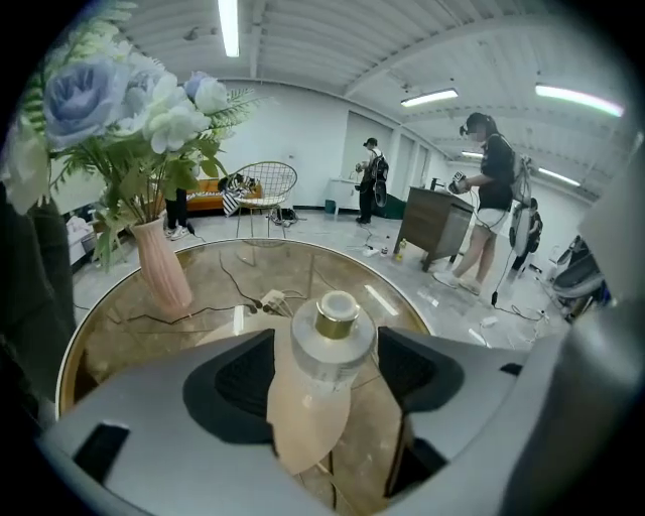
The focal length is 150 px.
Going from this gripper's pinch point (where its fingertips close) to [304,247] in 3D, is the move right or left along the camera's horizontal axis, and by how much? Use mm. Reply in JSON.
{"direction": "left", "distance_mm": 66}

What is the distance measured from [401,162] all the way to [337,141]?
2.375 meters

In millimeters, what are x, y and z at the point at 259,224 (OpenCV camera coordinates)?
(-930, -488, 2052)

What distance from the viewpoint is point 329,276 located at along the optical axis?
1.369ft

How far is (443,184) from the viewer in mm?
1341

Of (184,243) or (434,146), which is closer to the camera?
(184,243)

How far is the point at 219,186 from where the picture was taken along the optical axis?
2.302 meters

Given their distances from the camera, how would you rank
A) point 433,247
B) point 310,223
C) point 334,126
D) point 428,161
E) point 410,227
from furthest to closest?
1. point 428,161
2. point 334,126
3. point 310,223
4. point 410,227
5. point 433,247

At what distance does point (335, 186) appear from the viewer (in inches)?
127.97

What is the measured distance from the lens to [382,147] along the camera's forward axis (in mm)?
3547

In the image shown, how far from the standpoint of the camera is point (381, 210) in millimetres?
3851

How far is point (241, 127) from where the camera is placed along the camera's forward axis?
217.2 cm

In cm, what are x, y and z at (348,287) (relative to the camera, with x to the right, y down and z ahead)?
(5.9, 7.4, 37.4)

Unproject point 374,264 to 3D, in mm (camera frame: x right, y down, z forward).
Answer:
(458, 58, 1368)

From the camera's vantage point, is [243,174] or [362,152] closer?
[243,174]

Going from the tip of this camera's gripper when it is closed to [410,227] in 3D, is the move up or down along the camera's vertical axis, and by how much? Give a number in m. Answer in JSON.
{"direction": "up", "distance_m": 0.372}

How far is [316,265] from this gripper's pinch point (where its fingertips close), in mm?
331

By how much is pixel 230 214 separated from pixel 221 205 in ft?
0.760

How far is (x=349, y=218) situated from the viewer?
3143 mm

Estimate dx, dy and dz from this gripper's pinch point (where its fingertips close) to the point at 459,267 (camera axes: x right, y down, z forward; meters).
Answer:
(1.169, 0.028, 0.974)

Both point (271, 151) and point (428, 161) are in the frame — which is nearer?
point (271, 151)

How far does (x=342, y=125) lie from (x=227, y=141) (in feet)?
8.192

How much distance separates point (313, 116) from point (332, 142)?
2.309 ft

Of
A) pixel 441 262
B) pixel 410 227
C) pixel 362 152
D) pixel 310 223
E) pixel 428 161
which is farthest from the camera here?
pixel 428 161

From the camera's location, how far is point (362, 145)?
331.8cm

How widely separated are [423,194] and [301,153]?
2715 mm

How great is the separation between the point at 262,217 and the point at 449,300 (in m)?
2.701
